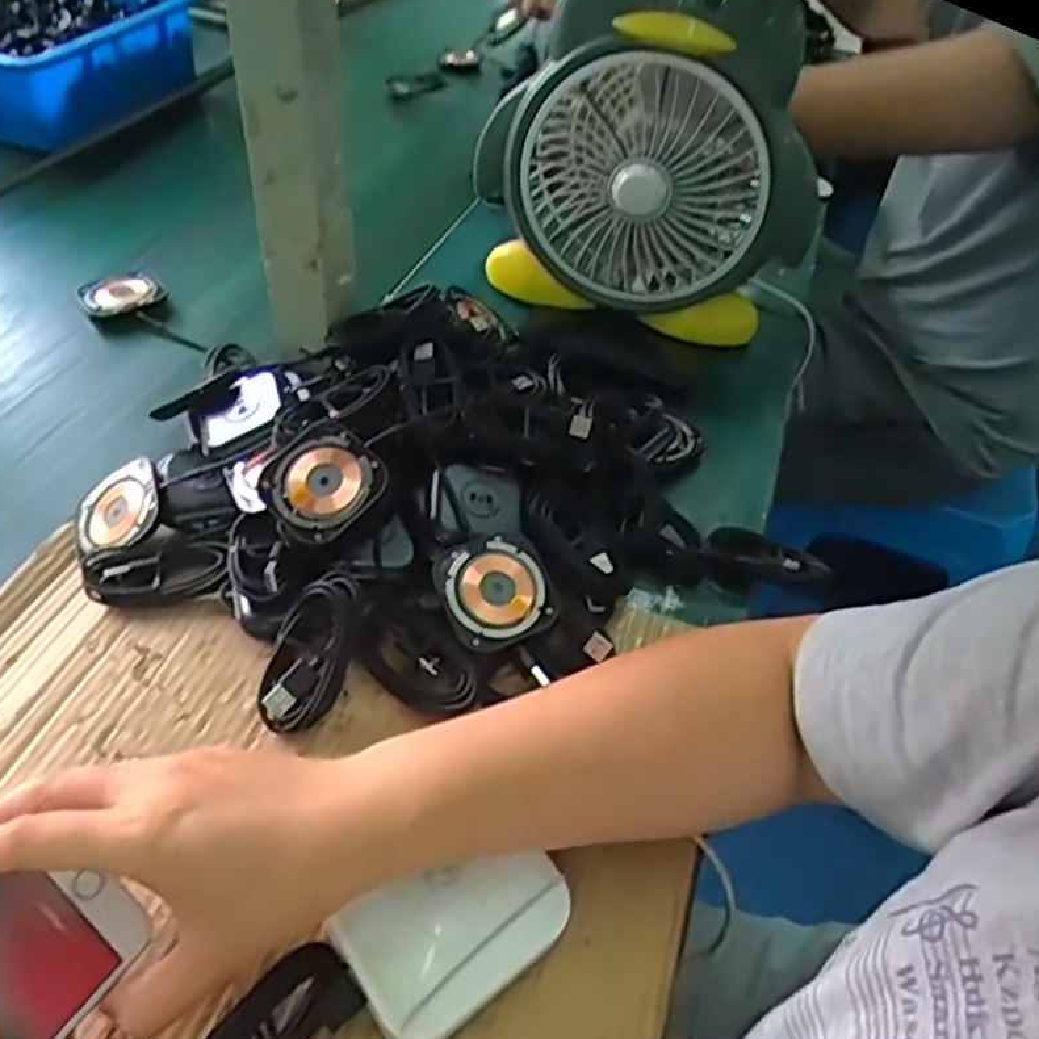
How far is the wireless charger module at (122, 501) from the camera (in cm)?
49.3
